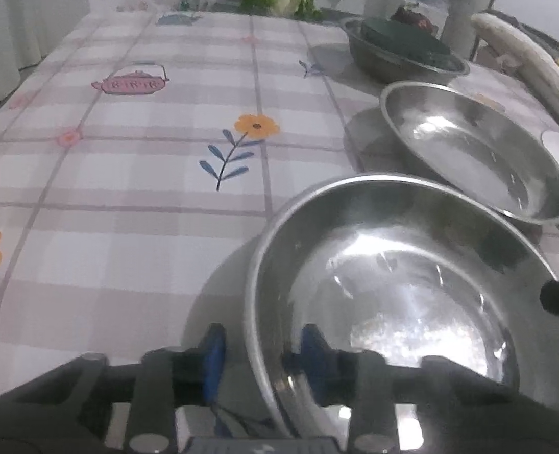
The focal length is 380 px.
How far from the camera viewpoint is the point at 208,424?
5.54 inches

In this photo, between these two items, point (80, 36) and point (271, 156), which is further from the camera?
point (80, 36)

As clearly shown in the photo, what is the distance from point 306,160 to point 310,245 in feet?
0.33

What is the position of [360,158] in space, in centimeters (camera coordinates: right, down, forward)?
(6.3, -5.3, 29.0)

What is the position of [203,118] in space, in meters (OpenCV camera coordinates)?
(-0.060, -0.088, 0.295)

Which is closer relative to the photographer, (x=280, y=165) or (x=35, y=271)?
(x=35, y=271)

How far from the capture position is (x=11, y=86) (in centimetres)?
115.3

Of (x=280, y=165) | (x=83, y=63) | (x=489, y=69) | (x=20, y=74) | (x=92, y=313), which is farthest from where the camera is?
(x=20, y=74)

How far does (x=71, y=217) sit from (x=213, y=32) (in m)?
0.35

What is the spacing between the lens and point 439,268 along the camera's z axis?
0.21 m

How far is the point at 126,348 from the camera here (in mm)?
157

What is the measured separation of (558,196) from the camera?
10.80 inches

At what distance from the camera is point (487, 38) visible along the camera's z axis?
76.6 cm

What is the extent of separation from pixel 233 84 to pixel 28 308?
270 mm

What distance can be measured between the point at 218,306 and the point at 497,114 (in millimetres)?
344

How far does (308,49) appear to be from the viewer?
448mm

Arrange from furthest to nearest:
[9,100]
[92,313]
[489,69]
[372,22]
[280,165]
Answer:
[489,69]
[372,22]
[9,100]
[280,165]
[92,313]

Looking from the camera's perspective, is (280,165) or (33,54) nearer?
(280,165)

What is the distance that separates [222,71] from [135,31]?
174 mm

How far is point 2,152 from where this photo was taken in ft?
0.77

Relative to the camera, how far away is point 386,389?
0.257 feet

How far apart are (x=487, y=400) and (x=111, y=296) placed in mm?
166

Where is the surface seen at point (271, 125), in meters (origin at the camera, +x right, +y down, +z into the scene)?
(-0.006, -0.083, 0.303)
